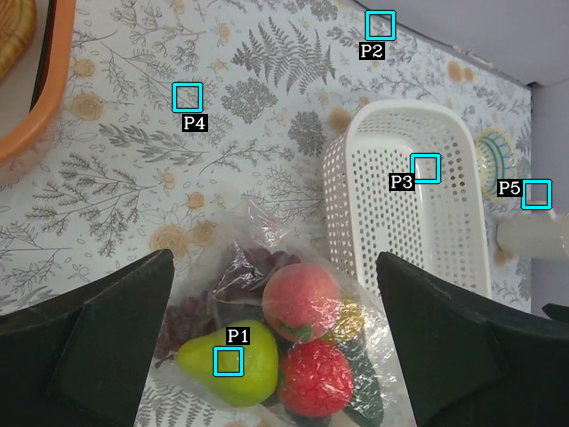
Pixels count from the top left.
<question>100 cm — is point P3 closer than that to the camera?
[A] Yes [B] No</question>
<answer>[A] Yes</answer>
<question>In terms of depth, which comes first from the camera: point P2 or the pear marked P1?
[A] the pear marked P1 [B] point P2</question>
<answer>[A] the pear marked P1</answer>
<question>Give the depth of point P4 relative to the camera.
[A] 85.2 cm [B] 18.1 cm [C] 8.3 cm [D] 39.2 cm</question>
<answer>[D] 39.2 cm</answer>
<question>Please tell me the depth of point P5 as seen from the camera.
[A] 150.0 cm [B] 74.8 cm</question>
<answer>[B] 74.8 cm</answer>
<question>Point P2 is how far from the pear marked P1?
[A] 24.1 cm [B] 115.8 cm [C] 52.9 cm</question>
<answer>[C] 52.9 cm</answer>
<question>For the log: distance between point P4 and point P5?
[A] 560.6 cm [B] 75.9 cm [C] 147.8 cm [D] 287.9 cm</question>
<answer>[B] 75.9 cm</answer>
